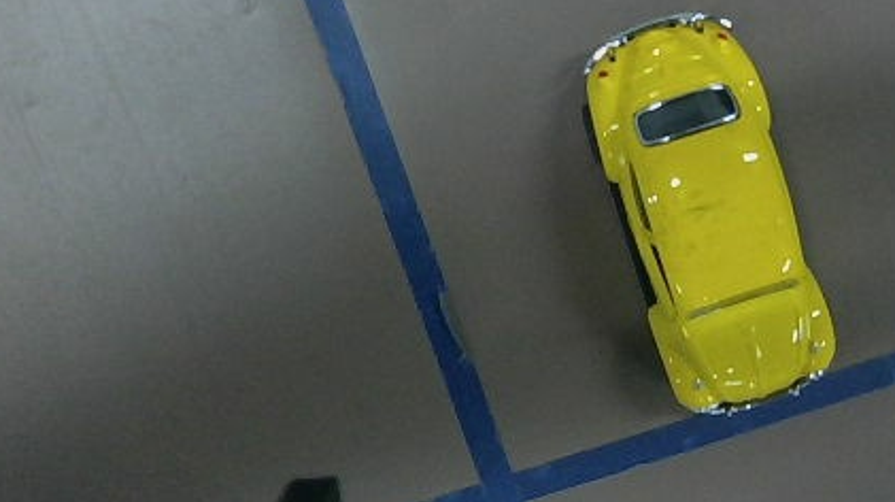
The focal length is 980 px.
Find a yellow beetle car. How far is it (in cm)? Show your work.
Position in the image: (674, 115)
Endpoints: (648, 24), (766, 395)
Size in the image = √((766 - 648)² + (395 - 24)²) = 389 px
Physical size ≈ 10.0 cm
Distance = focal length · physical size / size in the image = 980 · 10.0 / 389 = 25.2 cm
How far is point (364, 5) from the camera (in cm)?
26.0
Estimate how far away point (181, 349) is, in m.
0.28
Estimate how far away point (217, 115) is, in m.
0.26
